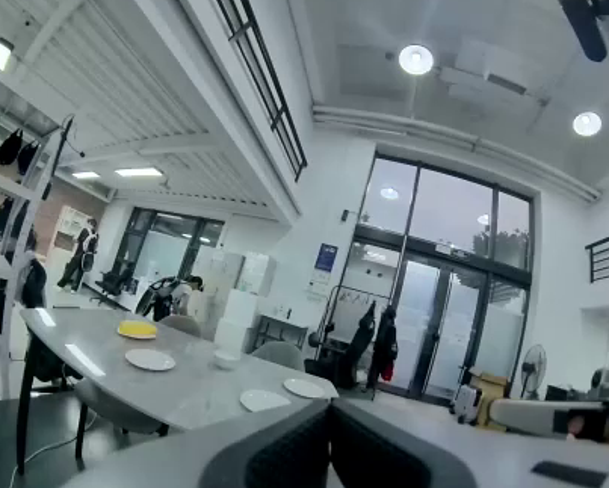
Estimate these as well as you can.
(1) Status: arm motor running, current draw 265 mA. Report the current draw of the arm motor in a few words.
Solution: 265 mA
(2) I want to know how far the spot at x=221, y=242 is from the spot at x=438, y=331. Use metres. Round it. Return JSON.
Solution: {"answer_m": 4.2}
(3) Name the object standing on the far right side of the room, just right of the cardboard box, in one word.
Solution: Fan
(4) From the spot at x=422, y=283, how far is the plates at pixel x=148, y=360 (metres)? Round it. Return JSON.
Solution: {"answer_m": 3.9}
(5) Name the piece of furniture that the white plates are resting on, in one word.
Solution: Table
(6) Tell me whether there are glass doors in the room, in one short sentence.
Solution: Yes, there are glass doors.
